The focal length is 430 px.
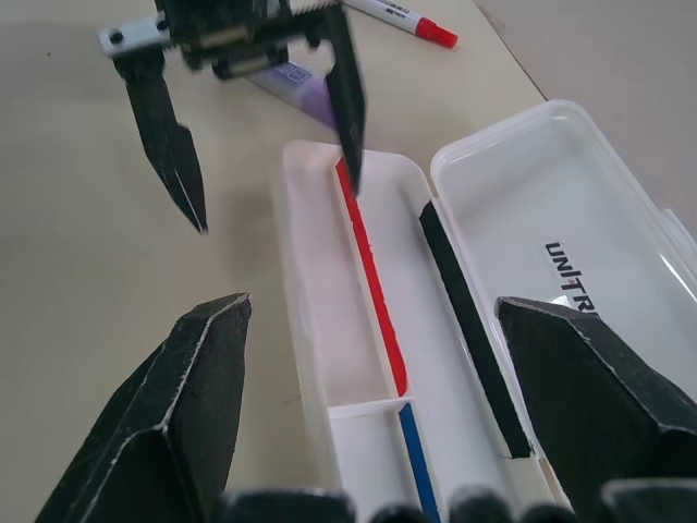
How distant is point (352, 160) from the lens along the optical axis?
18.8 centimetres

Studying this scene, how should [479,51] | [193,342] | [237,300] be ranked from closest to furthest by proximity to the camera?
1. [193,342]
2. [237,300]
3. [479,51]

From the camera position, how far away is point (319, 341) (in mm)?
199

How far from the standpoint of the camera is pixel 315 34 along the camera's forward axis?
183mm

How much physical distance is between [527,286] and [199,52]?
0.571 ft

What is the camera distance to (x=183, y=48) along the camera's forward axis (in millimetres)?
176

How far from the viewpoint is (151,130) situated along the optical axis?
0.177 m

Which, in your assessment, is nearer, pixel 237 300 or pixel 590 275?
pixel 237 300

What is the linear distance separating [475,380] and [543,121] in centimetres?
12.6

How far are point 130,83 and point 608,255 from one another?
8.18 inches

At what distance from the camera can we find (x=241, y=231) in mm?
228

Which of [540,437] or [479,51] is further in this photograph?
[479,51]

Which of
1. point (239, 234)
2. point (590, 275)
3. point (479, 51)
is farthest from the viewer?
point (479, 51)

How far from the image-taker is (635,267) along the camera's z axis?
16.6 cm

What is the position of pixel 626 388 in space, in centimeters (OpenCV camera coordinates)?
(4.1, 1.8, 6.2)

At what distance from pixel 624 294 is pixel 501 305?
0.096 m

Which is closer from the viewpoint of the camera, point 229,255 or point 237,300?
point 237,300

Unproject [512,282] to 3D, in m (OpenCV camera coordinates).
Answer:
(0.077, 0.010, 0.197)

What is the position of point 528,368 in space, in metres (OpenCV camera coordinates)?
(0.038, 0.022, 0.089)

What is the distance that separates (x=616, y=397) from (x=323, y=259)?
16.7cm

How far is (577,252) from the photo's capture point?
18.1 centimetres

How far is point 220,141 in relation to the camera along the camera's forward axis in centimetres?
26.2

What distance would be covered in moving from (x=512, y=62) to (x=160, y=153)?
11.17 inches
